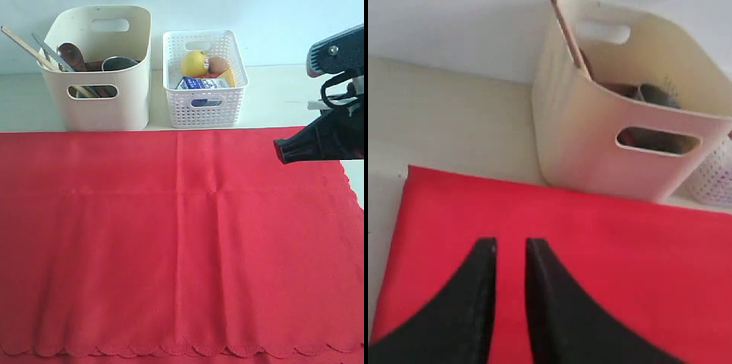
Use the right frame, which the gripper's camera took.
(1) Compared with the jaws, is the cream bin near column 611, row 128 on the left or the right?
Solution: right
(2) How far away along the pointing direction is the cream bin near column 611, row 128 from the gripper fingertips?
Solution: around 21.8 cm
